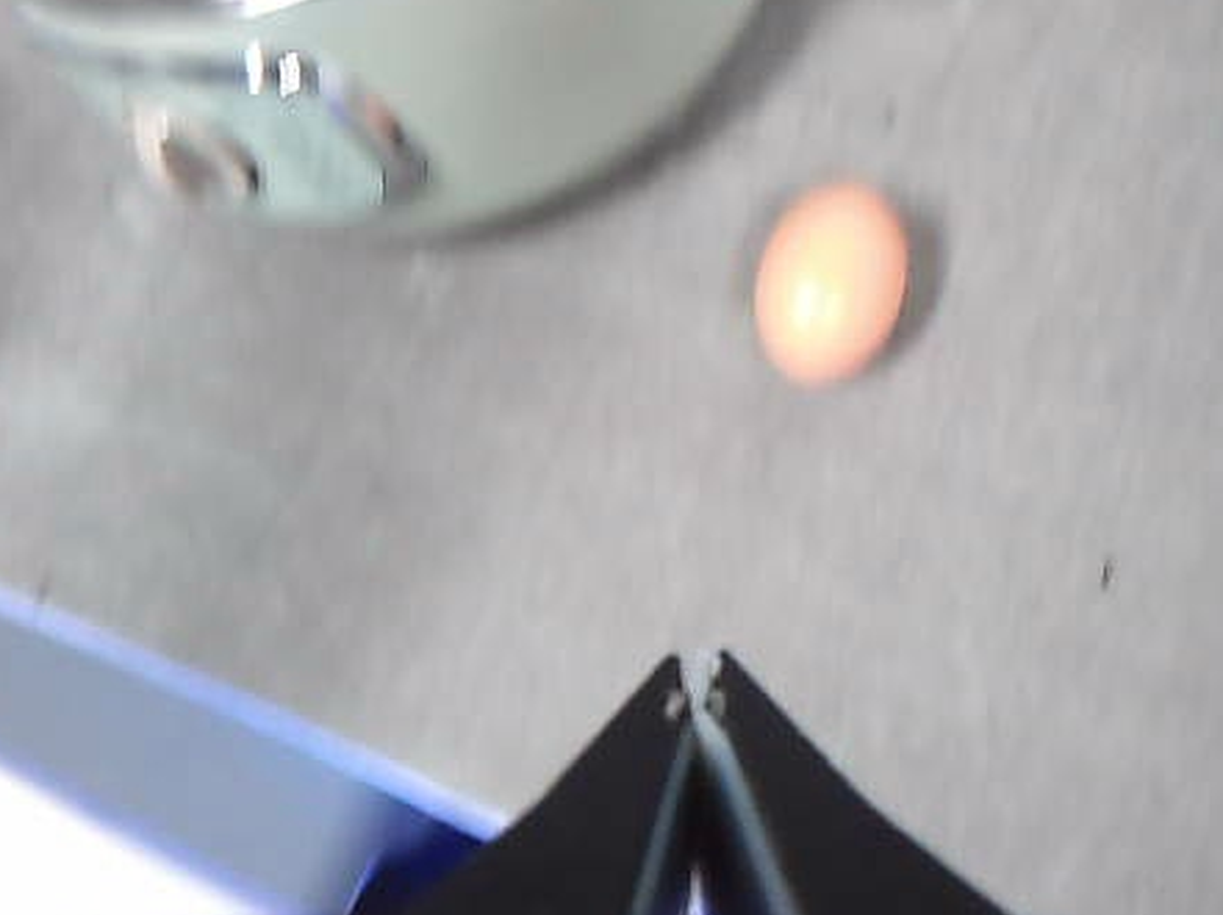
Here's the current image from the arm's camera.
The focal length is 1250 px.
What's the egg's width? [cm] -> 4.4cm
